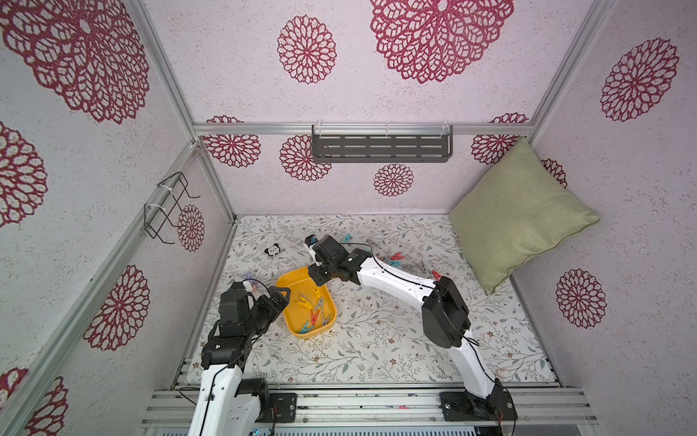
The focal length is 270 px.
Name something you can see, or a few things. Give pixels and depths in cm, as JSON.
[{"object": "black white plush toy", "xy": [272, 250], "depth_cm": 109.0}, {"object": "green pillow", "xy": [520, 209], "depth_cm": 86.5}]
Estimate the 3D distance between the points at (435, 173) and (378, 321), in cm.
65.2
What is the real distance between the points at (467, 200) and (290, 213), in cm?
78.6
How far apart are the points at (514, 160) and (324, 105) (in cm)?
68.7
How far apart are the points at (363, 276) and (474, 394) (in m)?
0.389
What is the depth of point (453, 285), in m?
0.559
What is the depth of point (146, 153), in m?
0.753
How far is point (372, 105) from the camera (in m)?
0.913
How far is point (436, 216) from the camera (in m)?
1.252
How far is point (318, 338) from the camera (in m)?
0.887
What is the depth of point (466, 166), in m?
1.102
